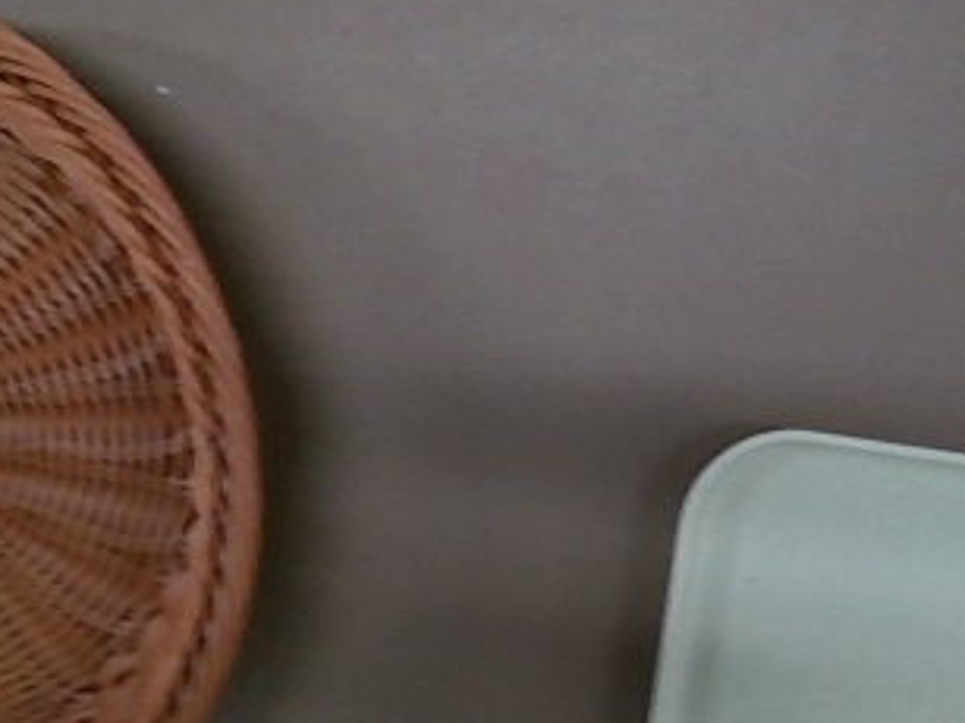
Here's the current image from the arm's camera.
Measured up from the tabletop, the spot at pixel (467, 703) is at 0.0 cm.
